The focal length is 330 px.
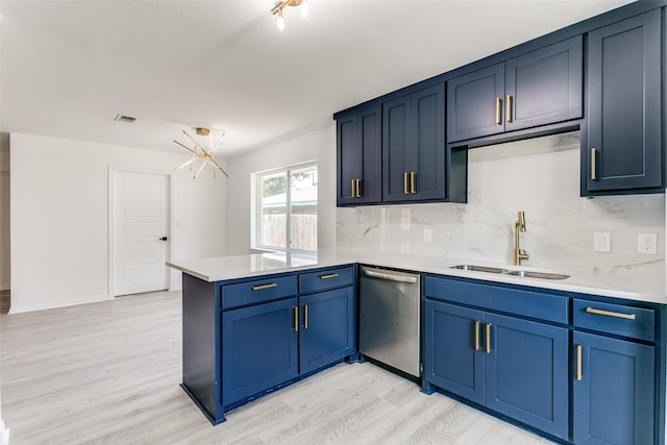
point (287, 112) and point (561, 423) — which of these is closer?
point (561, 423)

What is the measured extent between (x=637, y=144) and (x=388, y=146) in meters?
1.68

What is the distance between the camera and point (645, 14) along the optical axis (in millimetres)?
1684

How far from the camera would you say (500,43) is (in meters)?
2.12

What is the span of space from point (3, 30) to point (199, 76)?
1.09 meters

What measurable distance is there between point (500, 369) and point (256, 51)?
2513mm

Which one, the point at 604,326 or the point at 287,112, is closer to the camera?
the point at 604,326

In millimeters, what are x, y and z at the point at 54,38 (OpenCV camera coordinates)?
(-1684, -1114, 2000)

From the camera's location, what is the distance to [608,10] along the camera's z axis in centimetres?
178

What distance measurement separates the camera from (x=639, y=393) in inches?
59.4

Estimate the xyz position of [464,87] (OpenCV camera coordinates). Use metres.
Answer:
(0.96, -0.99, 2.42)

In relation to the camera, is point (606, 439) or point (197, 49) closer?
point (606, 439)

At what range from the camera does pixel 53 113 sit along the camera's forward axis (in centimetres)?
342

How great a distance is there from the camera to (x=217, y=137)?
446 cm

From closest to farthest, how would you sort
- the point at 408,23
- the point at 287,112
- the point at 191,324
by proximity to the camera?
the point at 408,23 < the point at 191,324 < the point at 287,112

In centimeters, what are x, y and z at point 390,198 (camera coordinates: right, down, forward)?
(51, -21, 295)

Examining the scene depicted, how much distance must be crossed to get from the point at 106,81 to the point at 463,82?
2.77 meters

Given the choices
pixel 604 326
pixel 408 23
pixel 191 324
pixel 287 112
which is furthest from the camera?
pixel 287 112

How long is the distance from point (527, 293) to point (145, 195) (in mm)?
5483

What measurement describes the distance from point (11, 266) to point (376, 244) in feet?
15.1

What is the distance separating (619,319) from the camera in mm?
1547

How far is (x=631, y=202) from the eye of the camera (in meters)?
1.94

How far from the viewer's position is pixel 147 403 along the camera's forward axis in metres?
2.18
